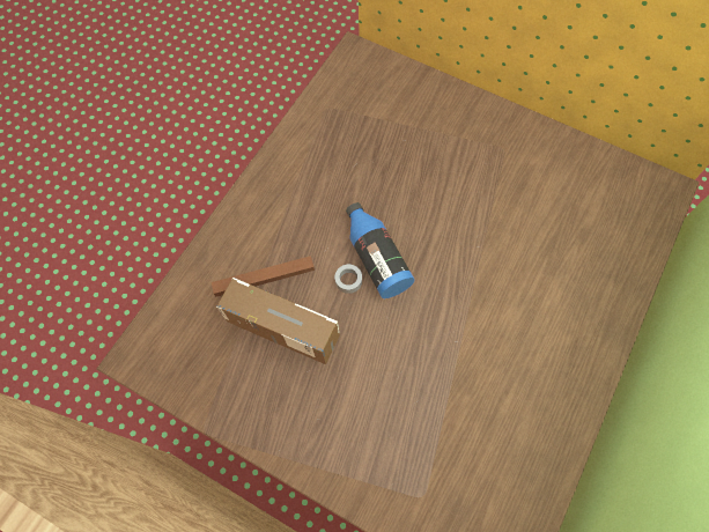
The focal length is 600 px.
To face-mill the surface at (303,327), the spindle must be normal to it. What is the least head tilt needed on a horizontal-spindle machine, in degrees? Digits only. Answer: 90
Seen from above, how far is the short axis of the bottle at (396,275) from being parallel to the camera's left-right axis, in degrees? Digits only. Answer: 23
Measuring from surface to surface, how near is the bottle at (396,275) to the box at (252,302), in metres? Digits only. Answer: 0.09
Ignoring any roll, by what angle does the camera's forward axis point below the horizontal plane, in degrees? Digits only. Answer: 66
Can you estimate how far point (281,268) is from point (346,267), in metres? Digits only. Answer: 0.12
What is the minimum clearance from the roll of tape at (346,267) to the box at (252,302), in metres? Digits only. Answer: 0.08
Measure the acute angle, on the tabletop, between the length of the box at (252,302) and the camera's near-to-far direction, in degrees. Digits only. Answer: 62
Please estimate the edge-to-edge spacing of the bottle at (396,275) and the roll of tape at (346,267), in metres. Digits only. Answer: 0.01
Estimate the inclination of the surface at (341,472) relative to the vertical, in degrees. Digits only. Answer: 88
